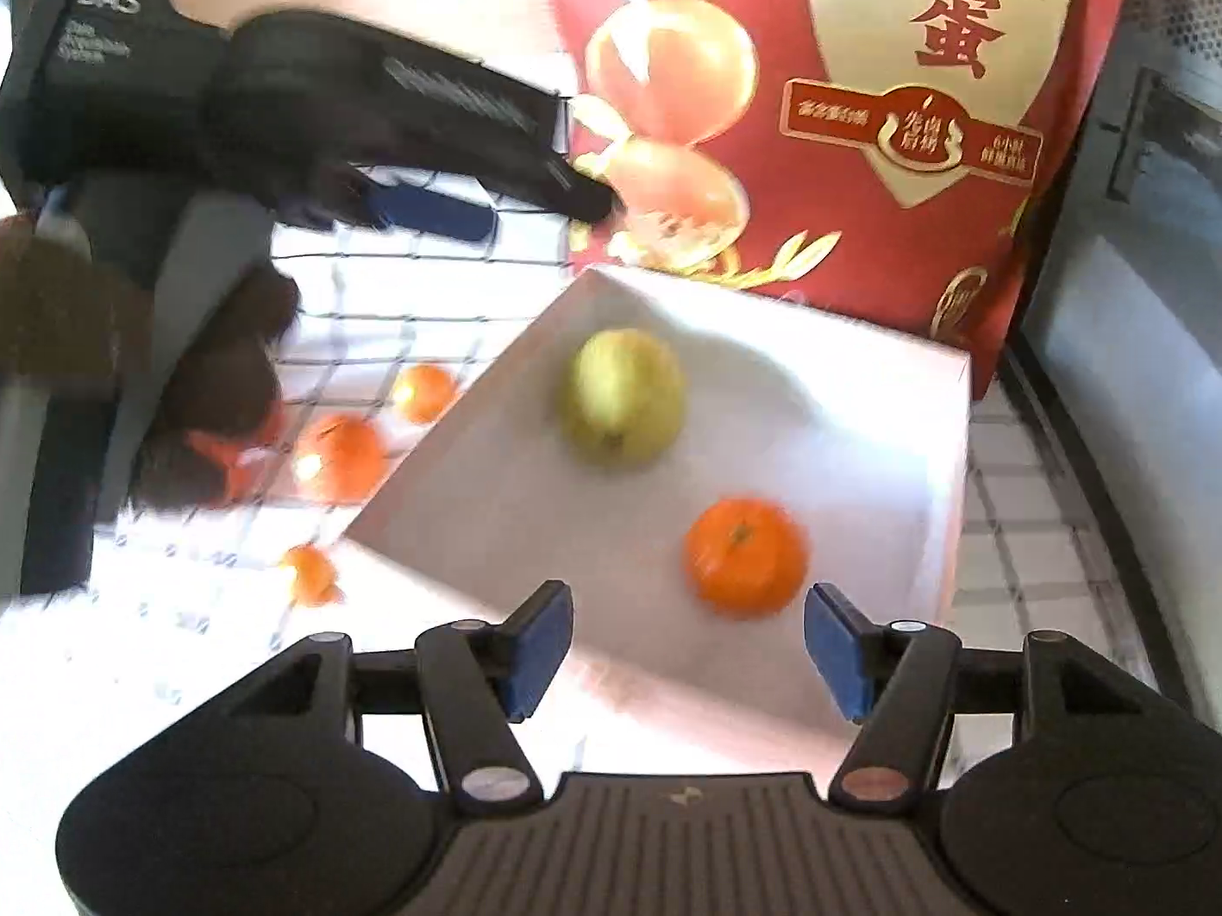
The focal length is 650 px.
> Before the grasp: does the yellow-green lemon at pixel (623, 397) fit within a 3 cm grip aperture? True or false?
False
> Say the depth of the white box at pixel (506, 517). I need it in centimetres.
The depth is 27.2 cm.
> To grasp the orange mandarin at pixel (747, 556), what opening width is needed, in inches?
1.9 in, roughly.
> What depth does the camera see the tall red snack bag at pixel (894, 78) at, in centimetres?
I'd say 22.6 cm.
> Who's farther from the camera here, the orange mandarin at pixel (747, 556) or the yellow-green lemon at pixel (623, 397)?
The yellow-green lemon is further.
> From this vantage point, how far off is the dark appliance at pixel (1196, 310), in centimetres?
Around 21.9 cm.
